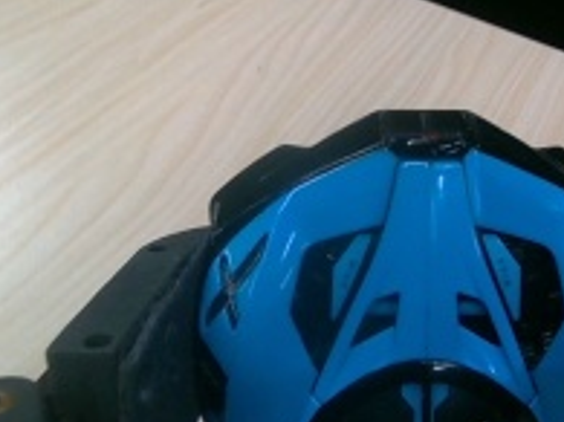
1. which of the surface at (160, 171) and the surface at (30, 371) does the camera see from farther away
The surface at (160, 171)
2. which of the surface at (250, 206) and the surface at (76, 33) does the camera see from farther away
The surface at (76, 33)
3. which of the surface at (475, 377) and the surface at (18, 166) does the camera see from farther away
The surface at (18, 166)
